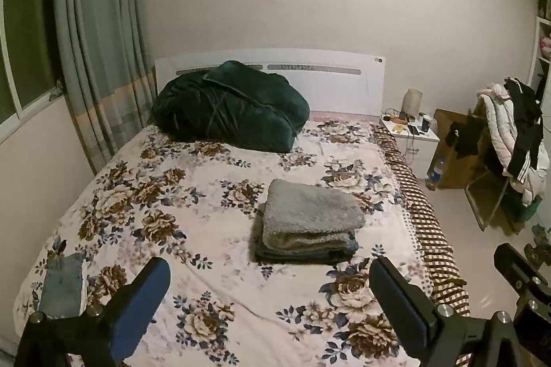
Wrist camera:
If the cardboard box at (458, 173) were picked up and set down at the grey fluffy towel at (304, 218), which way would it have moved across the image: left or right? Answer: left
Does the grey fluffy towel at (304, 218) span more than 50cm in width? Answer: no
The cardboard box at (458, 173) is the goal; which way does the grey fluffy towel at (304, 218) move relative to the camera: farther or closer? Answer: farther
